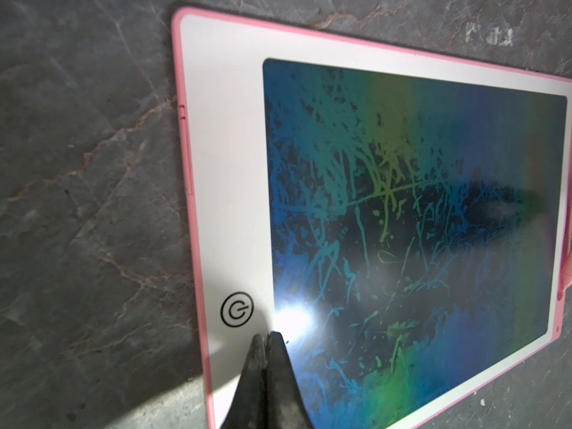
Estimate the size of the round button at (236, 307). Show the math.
True size: about 1.3 cm
Edges: (236, 292), (236, 327)
Size in the image = 327 - 292 = 35 px
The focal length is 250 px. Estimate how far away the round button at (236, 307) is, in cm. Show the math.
Distance = focal length * true size / size in the image = 250 * 1.3 / 35 = 9.3 cm
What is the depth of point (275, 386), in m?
0.070
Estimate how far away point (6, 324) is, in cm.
6.9
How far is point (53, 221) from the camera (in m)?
0.071
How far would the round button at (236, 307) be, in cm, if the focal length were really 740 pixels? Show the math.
Distance = focal length * true size / size in the image = 740 * 1.3 / 35 = 27.5 cm
